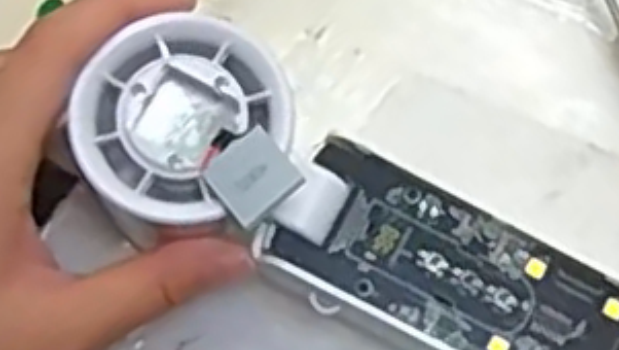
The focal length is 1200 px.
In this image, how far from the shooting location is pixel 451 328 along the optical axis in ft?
1.062

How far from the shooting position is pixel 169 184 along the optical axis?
0.319 metres

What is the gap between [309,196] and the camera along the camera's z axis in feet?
1.095

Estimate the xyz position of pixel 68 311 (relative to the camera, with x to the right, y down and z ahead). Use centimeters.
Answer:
(-6.4, 3.7, 32.3)

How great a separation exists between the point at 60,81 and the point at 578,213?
156mm

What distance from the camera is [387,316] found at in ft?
1.063

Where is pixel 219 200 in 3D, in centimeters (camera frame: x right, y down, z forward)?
(-2.3, 0.7, 31.2)

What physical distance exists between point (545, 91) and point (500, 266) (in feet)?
0.239

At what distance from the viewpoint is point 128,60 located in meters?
0.328

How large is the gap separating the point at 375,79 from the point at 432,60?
0.020 m

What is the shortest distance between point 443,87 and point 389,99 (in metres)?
0.018

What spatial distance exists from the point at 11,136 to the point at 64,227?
0.194ft

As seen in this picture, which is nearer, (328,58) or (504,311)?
(504,311)

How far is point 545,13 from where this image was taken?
387 millimetres

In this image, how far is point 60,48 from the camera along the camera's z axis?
319 mm

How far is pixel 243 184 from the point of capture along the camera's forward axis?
0.306 metres

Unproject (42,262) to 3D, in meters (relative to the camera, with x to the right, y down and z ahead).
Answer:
(-0.071, 0.023, 0.324)

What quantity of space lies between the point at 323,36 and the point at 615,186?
10.4 cm

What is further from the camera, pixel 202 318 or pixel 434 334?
pixel 202 318

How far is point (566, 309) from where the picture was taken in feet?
1.073

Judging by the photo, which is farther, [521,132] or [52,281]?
[521,132]
